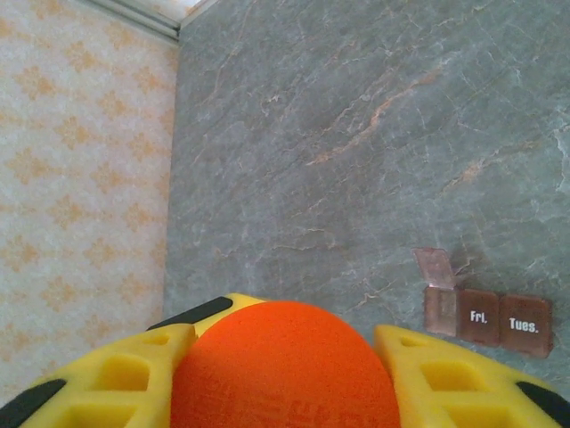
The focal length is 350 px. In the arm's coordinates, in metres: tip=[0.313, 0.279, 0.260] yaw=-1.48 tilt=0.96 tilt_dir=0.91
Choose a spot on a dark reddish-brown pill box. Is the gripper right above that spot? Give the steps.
Dark reddish-brown pill box: at (525, 314)
Going straight down, the gripper lands at: (290, 342)
Error right in the picture ≈ 0.006 m
Error up in the picture ≈ -0.016 m (measured parallel to the ground, though from here the point appears above the landing spot)
Picture right, in the arm's axes = (cos(yaw), sin(yaw)) = (cos(-1.48), sin(-1.48)) = (0.091, -0.996)
Picture up, in the arm's axes = (-sin(yaw), cos(yaw)) = (0.996, 0.091)
Move = error right × picture right + error up × picture up = 0.006 × (0.091, -0.996) + (-0.016) × (0.996, 0.091) = (-0.015, -0.007) m
Target = tip + move = (0.313, 0.279) + (-0.015, -0.007) = (0.298, 0.272) m
Length of the move = √((-0.015)² + (-0.007)²) = 0.017 m
Lined up (within 0.02 m)? 0.017 < 0.02, so yes
